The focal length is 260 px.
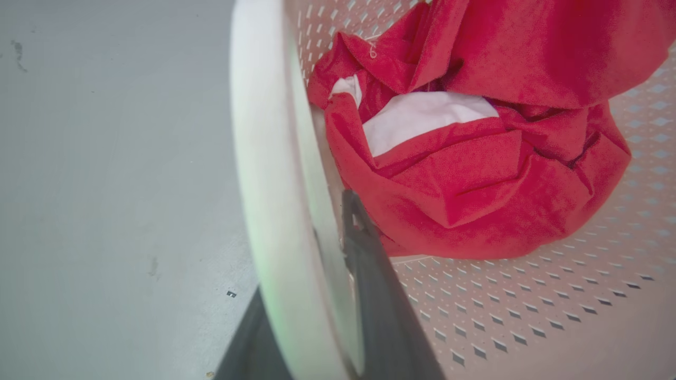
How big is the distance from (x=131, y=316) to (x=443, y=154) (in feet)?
1.25

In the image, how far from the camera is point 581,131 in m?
0.21

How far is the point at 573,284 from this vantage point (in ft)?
0.61

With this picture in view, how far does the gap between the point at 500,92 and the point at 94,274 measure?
45.5cm

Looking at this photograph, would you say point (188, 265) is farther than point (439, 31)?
Yes

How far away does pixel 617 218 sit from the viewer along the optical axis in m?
0.22

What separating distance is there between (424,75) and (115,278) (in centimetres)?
39.1

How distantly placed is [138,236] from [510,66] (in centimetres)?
40.5

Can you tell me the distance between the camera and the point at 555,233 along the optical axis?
0.21 m

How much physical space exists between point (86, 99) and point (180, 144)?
12.6 centimetres

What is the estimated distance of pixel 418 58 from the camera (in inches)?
7.83

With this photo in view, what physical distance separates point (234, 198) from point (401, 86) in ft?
0.75

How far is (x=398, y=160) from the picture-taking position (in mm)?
196

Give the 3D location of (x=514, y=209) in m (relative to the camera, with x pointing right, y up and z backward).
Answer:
(0.143, -0.022, -0.207)

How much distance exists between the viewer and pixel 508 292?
0.645 feet

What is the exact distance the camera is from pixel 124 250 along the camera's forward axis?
0.30m

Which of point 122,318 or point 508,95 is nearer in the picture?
point 508,95

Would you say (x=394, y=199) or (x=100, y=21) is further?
(x=100, y=21)

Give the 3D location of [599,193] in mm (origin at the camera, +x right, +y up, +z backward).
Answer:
(227, -10, -215)

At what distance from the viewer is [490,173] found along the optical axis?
0.660 ft

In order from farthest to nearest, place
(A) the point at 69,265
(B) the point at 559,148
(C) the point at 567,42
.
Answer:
1. (A) the point at 69,265
2. (B) the point at 559,148
3. (C) the point at 567,42

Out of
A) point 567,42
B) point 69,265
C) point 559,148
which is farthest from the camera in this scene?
point 69,265

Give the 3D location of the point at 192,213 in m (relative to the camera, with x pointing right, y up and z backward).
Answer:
(-0.172, -0.037, -0.307)
